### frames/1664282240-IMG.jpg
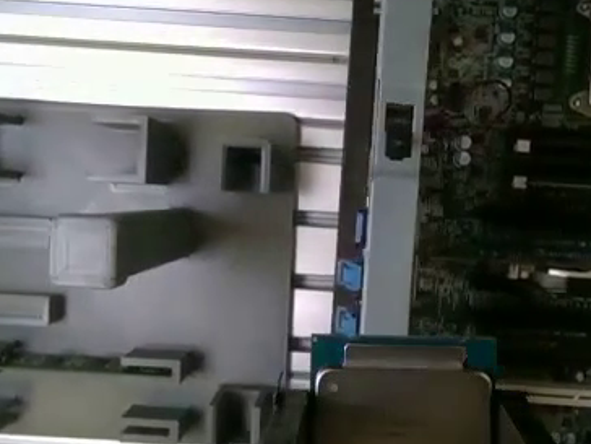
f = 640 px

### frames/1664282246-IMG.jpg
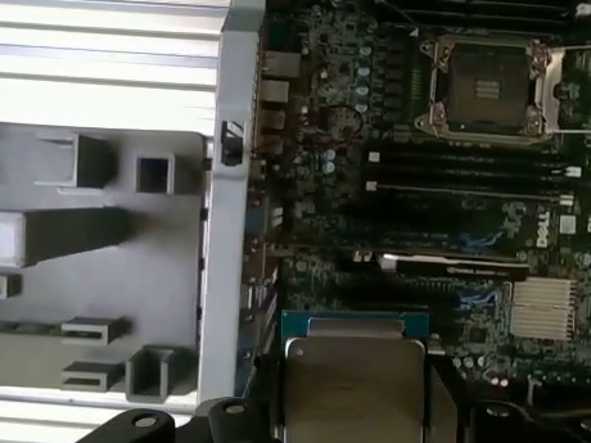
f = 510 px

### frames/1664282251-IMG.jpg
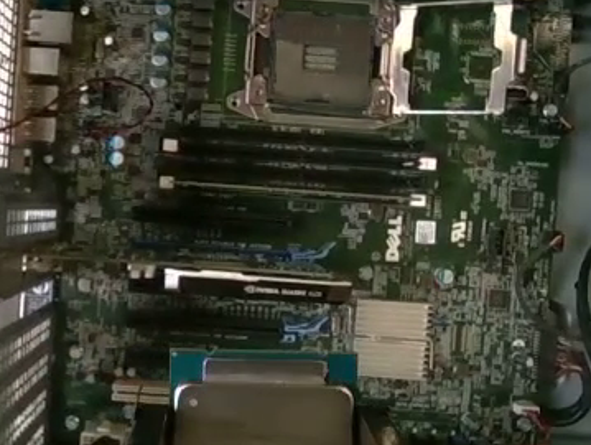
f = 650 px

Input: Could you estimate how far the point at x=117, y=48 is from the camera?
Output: Roughly 14.3 inches.
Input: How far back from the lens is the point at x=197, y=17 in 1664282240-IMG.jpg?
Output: Roughly 15.9 inches.
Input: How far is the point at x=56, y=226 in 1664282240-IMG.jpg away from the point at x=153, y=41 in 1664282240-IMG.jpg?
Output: Roughly 7.1 inches.
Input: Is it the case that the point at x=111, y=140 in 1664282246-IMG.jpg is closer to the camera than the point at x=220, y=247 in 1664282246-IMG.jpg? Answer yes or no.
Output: No.
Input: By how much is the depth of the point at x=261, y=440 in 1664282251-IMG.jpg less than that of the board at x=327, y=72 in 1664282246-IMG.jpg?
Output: 8.4 inches.
